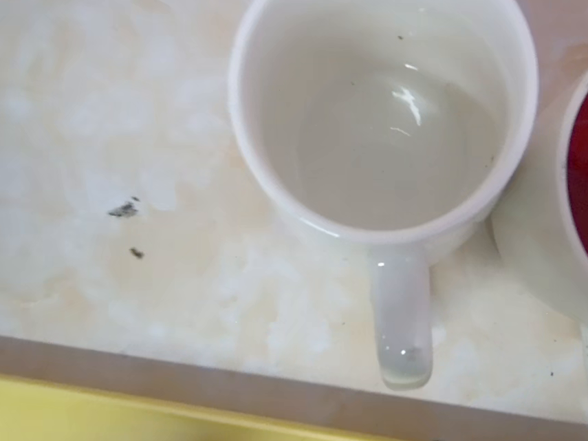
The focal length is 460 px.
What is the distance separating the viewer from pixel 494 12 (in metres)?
0.116

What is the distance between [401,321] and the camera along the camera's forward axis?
0.400 feet

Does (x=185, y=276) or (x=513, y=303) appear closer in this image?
(x=513, y=303)

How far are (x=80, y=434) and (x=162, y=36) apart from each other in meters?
0.168

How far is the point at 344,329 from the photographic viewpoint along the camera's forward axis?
196 mm

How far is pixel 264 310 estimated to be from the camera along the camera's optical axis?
20.3cm

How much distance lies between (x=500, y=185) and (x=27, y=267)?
208 millimetres

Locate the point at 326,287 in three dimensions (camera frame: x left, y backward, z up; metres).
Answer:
(-0.015, -0.199, -0.027)

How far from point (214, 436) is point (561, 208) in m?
0.159

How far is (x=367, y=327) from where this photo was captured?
0.194 metres

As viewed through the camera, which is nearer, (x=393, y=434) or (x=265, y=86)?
(x=265, y=86)

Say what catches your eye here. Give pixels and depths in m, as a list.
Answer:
- white mug [377, 101]: 0.203 m

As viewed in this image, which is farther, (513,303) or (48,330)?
(48,330)

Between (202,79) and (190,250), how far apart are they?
7.3cm

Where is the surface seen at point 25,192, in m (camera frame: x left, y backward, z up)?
(0.121, -0.231, 0.012)

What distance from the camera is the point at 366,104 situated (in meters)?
0.204

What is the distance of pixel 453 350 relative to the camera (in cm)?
18.6

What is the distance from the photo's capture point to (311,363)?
0.197 metres
